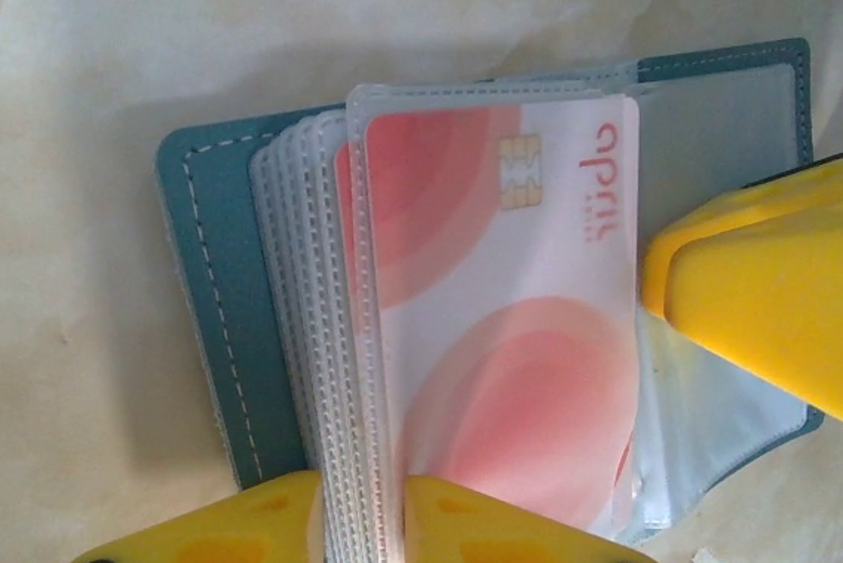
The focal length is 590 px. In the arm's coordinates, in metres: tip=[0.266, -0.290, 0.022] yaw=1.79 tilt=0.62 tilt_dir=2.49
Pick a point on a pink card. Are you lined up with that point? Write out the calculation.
Pink card: at (502, 302)
Spot straight below the gripper: (363, 503)
Offset right in the picture ≈ 0.021 m
Offset up in the picture ≈ 0.032 m
Picture right, in the arm's axes = (cos(yaw), sin(yaw)) = (cos(1.79), sin(1.79)) = (-0.217, 0.976)
Picture up, in the arm's axes = (-sin(yaw), cos(yaw)) = (-0.976, -0.217)
Move = offset right × picture right + offset up × picture up = 0.021 × (-0.217, 0.976) + 0.032 × (-0.976, -0.217) = (-0.036, 0.014) m
Goal = tip + move = (0.266, -0.290) + (-0.036, 0.014) = (0.230, -0.276) m
Length of the move = √((-0.036)² + 0.014²) = 0.039 m
Lined up (within 0.02 m)? 0.039 ≥ 0.02, so no
